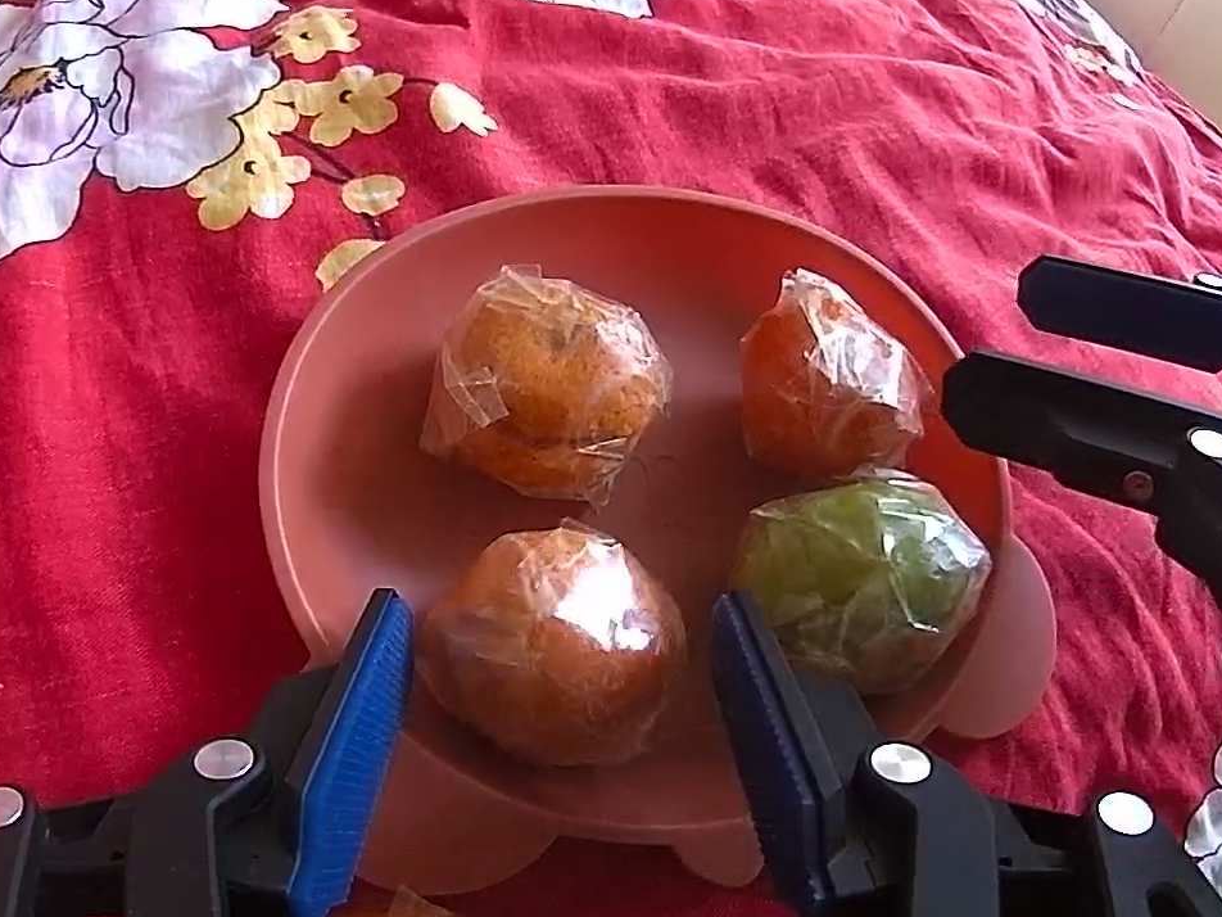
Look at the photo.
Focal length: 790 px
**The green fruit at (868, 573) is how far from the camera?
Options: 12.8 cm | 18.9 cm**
12.8 cm

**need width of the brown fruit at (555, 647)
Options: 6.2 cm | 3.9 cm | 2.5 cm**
3.9 cm

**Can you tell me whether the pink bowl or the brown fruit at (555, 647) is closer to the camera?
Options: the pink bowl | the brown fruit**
the brown fruit

